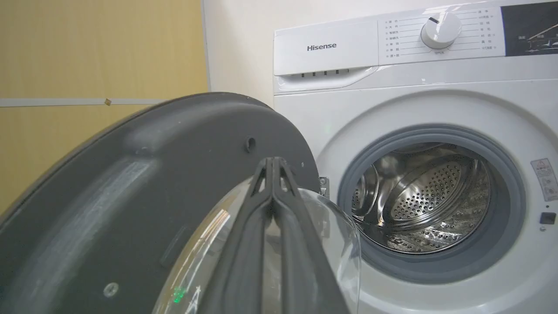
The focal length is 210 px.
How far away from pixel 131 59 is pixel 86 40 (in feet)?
0.426

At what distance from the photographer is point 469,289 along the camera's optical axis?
16.12 inches

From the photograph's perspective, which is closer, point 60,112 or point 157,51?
point 60,112

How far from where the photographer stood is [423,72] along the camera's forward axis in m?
0.353

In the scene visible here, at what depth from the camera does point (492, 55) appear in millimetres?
319

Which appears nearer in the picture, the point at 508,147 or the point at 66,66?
the point at 508,147

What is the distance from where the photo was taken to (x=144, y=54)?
0.716 m

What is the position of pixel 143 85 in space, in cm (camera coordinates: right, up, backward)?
(-45.9, 22.5, -72.8)

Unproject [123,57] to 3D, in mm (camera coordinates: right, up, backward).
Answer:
(-484, 295, -657)

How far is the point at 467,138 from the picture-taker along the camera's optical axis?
14.17 inches

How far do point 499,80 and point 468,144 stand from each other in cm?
11.1

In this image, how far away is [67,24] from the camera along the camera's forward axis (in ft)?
1.693

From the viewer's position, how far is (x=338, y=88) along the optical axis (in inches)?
15.67

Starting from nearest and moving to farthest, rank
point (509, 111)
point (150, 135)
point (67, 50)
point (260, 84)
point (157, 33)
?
point (150, 135)
point (509, 111)
point (67, 50)
point (157, 33)
point (260, 84)

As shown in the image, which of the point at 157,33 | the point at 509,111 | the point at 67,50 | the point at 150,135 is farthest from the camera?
the point at 157,33

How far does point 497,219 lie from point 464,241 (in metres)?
0.082

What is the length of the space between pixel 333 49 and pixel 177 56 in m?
0.685

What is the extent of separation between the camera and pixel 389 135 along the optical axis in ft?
1.314

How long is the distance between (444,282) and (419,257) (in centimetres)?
6.0

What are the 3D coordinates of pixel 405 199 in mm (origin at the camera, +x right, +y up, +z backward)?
(451, -171, -737)

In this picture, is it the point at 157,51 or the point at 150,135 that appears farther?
the point at 157,51

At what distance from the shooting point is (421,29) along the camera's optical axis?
34.4cm

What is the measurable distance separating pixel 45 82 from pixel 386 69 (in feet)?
2.524
